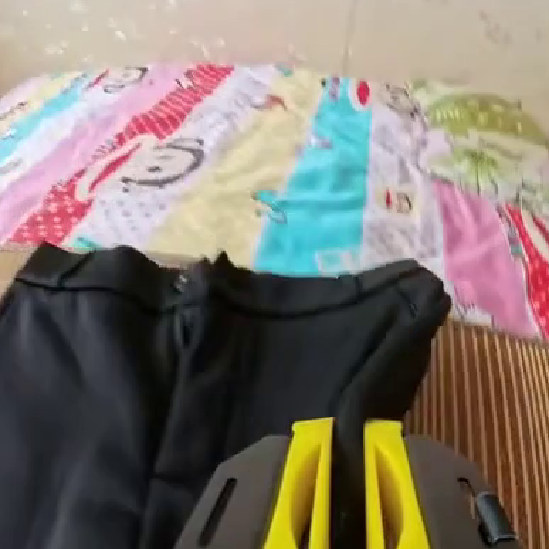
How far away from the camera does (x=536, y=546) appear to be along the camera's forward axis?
0.635 feet

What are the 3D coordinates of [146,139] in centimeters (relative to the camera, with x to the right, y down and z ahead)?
(-20.6, -22.8, 64.9)

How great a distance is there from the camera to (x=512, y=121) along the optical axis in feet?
2.282

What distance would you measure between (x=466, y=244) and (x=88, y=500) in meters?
0.469

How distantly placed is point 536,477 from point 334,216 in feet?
1.171

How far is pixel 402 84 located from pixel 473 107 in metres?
0.219

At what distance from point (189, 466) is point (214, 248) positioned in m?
0.247

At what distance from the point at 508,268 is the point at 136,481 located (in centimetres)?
45.2

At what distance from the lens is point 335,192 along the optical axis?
52.5 cm

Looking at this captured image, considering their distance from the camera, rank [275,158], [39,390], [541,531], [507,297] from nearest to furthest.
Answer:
[541,531], [39,390], [507,297], [275,158]

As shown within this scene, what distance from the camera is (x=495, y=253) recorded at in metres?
0.457

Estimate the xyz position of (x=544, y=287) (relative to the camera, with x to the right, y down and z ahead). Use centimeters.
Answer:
(32.0, -0.7, 41.8)

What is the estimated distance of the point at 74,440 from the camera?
0.248m

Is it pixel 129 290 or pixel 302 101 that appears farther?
pixel 302 101

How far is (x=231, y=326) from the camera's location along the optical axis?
308mm

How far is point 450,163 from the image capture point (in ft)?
2.027

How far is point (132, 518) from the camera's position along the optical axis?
0.206 m

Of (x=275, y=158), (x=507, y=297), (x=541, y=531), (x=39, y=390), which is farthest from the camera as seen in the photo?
(x=275, y=158)

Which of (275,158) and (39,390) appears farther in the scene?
(275,158)

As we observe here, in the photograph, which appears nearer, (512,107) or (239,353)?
(239,353)

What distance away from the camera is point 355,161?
596 millimetres

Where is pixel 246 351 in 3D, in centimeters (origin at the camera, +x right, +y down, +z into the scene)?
(-2.2, 5.6, 29.5)

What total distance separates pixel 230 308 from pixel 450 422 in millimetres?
198
